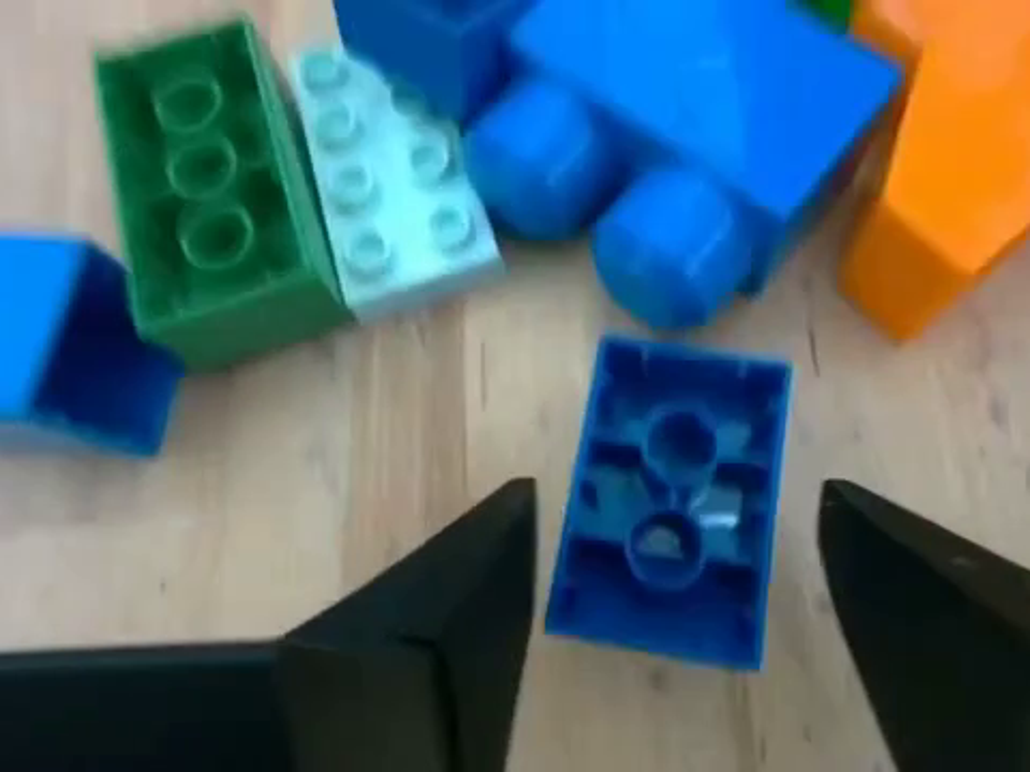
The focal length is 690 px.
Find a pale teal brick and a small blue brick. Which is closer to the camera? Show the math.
Pale teal brick: at (389, 172), depth ~ 14.0 cm
Small blue brick: at (668, 498), depth ~ 10.5 cm
Comparison: 10.5 < 14.0
Closer to the camera: small blue brick
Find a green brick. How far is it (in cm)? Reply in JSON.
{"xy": [209, 181], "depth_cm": 13.4}
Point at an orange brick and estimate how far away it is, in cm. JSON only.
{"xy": [1001, 138], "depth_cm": 11.4}
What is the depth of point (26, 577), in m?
0.13
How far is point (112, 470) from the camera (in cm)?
13.3
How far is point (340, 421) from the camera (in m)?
0.14
